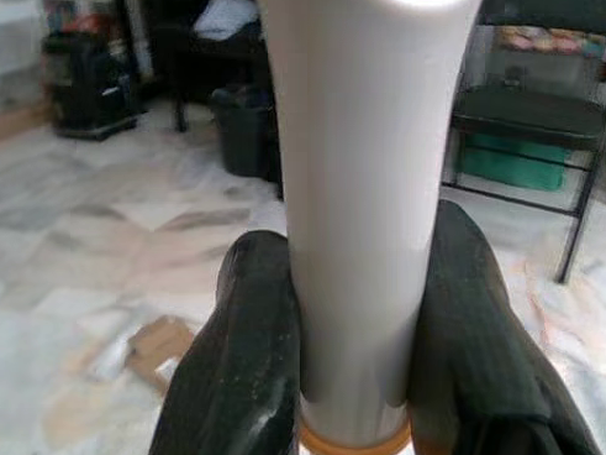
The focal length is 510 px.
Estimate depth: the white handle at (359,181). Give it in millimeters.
61 millimeters
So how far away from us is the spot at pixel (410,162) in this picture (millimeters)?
61 millimeters
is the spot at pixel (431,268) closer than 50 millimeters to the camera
no
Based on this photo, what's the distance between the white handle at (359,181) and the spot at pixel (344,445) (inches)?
2.1 inches
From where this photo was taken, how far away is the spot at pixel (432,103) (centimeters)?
6.0 centimeters
